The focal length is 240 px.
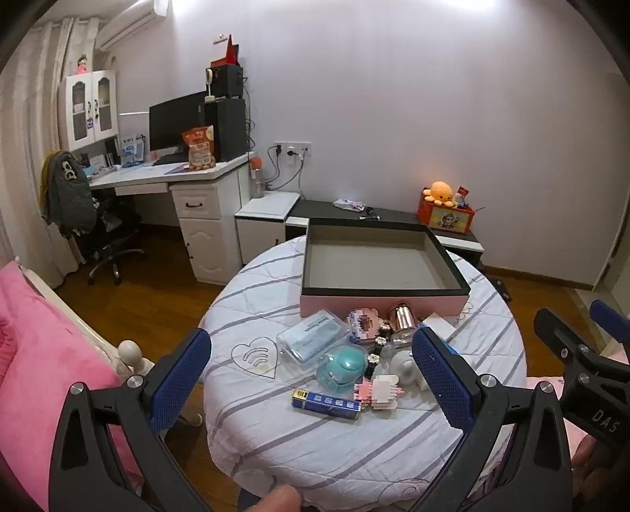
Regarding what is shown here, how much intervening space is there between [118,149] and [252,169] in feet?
5.019

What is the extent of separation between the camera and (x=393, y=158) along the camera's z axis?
1.349m

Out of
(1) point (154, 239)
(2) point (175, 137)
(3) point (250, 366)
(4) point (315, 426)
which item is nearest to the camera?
(4) point (315, 426)

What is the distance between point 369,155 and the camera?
1.373m

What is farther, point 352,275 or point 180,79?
point 180,79

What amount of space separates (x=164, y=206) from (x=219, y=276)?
1.038 metres

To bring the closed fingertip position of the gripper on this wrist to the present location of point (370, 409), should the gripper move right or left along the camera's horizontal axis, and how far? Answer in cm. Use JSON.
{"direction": "right", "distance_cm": 7.4}

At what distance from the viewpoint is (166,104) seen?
1.198 metres

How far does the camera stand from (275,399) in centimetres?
25.4

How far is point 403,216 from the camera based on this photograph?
1.451m

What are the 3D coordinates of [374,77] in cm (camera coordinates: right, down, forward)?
(38.1, -106.5, 108.8)

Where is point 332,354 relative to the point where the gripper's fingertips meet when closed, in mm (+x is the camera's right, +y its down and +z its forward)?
(29, 85, 157)

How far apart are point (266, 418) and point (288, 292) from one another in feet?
0.733

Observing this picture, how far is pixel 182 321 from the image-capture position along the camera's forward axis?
120.2 cm

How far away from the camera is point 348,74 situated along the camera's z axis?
1109mm

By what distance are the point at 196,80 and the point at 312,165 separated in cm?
108.3

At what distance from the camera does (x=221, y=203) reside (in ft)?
3.872

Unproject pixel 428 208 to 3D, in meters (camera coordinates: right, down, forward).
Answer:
(0.696, -0.298, 1.272)

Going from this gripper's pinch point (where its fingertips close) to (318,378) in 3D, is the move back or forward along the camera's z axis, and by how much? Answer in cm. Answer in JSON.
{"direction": "forward", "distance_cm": 14.7}

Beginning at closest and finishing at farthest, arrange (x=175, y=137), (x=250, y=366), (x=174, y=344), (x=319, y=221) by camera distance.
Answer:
1. (x=250, y=366)
2. (x=319, y=221)
3. (x=174, y=344)
4. (x=175, y=137)

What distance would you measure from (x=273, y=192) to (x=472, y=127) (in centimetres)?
141.7

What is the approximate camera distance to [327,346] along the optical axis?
0.971 feet

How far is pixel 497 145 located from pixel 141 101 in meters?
2.715

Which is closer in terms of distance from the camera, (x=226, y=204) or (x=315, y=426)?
(x=315, y=426)

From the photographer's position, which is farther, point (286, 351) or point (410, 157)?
point (410, 157)

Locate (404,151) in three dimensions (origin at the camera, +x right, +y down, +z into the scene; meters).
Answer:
(0.588, -0.663, 1.311)

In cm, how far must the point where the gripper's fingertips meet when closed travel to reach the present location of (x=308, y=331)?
18.9
